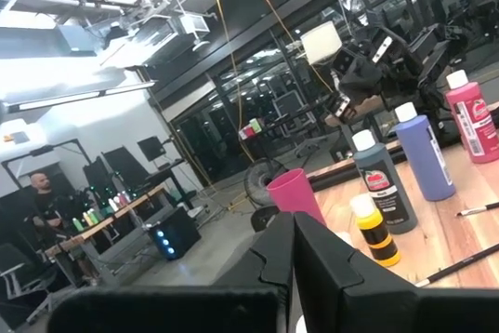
Physically, between the red bottle seen at (470,113) and the yellow bottle seen at (370,218), the wider object is the red bottle.
In this photo, the way the dark label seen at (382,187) must go, left or right, to reach the red bottle seen at (470,113) is right.
Which way the red bottle seen at (470,113) moves to reach the yellow bottle seen at (370,218), left or right in the image: left.
The move from the blue bottle seen at (414,133) to the dark label seen at (382,187) in camera left/right, up/down and forward/back is 0.06 meters left, 0.08 meters down and 0.02 meters back.
Toward the yellow bottle seen at (370,218), the red bottle seen at (470,113) must move in the image in this vertical direction: down.
